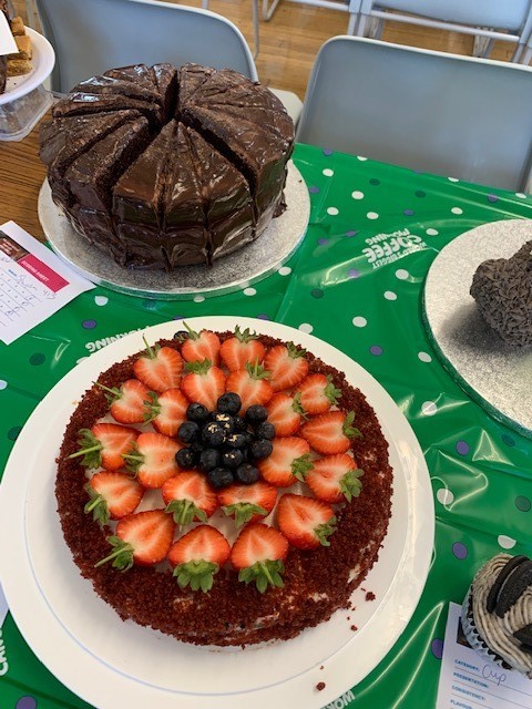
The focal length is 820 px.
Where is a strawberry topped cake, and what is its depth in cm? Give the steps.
Pixel: (225, 487)
Opposite edges: (59, 468), (388, 507)
Size in pixels = sqrt((388 - 59)^2 + (507 - 468)^2) = 331 px
Real size ≈ 21.7 cm
Depth = focal length * real size / size in pixels = 820 * 21.7 / 331 = 53.8 cm
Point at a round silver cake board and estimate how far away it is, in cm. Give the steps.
Pixel: (185, 275)
Opposite edges: (63, 259), (298, 244)
Size in pixels = sqrt((298 - 63)^2 + (259 - 244)^2) = 235 px
Real size ≈ 20.8 cm
Depth = focal length * real size / size in pixels = 820 * 20.8 / 235 = 72.6 cm
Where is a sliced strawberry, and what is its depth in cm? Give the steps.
Pixel: (141, 540)
Opposite edges: (95, 565), (171, 519)
Size in pixels = sqrt((171 - 95)^2 + (565 - 519)^2) = 89 px
Real size ≈ 5.6 cm
Depth = focal length * real size / size in pixels = 820 * 5.6 / 89 = 51.6 cm
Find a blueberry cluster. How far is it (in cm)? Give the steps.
Pixel: (225, 441)
Opposite edges: (182, 442), (273, 437)
Size in pixels = sqrt((273 - 182)^2 + (442 - 437)^2) = 91 px
Real size ≈ 6.0 cm
Depth = focal length * real size / size in pixels = 820 * 6.0 / 91 = 54.1 cm
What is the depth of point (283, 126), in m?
0.70
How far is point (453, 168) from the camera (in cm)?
93.9
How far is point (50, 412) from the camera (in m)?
0.61
